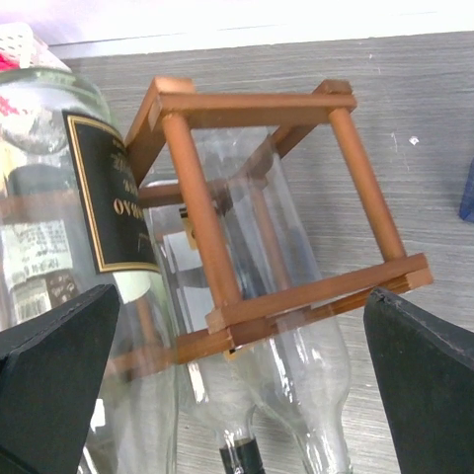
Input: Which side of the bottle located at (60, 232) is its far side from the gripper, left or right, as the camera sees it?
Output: left
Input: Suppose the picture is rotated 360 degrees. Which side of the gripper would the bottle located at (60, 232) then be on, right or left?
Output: left
